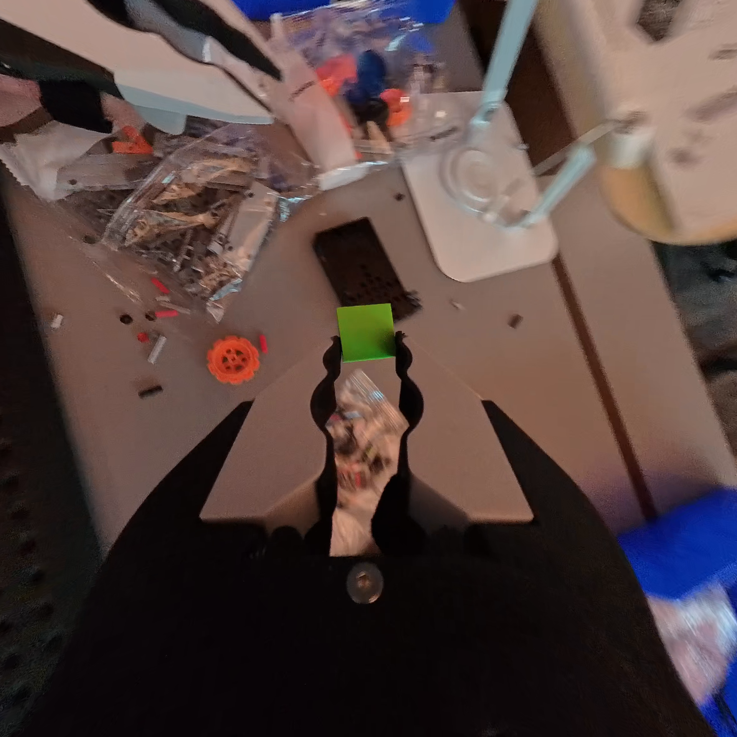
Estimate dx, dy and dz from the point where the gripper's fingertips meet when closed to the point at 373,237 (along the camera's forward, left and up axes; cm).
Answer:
(14.2, -0.4, 11.0)

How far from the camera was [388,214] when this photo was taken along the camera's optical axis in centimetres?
33.0

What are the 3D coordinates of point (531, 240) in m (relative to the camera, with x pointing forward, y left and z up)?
(0.370, -0.195, 0.154)

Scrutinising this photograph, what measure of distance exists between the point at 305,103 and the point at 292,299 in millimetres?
180

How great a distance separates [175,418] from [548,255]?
1.416ft

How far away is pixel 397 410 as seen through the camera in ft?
0.97

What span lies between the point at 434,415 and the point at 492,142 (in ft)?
1.39

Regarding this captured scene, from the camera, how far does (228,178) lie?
10.64 inches

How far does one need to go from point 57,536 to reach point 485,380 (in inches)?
14.66

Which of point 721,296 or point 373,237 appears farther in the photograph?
point 721,296

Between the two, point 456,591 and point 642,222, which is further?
point 642,222

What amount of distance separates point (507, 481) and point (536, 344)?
0.33 m

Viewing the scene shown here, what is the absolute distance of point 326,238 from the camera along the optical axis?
0.28m

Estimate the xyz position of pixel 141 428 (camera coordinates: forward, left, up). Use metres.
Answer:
(0.246, 0.181, -0.048)

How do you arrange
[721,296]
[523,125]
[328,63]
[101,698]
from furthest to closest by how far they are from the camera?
[721,296] > [523,125] > [328,63] > [101,698]

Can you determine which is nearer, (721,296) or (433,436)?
(433,436)

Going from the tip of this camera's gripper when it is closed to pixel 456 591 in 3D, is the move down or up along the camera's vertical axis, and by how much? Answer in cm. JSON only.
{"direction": "down", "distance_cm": 5.0}

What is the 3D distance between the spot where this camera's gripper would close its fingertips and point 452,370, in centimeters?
19.4

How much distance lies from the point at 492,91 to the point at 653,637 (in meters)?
0.45

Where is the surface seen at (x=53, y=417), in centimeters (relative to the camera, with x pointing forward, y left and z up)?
(22.1, 22.6, -3.5)

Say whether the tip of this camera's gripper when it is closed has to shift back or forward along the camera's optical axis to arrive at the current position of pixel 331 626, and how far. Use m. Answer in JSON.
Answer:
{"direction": "back", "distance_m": 0.108}

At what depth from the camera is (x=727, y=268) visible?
1604mm

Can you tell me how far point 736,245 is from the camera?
93.6 centimetres

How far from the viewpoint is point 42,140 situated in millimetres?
227

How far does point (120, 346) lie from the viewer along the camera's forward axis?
9.85 inches

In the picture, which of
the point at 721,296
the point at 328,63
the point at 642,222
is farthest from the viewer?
the point at 721,296

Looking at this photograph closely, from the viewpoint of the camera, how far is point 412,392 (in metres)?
0.10
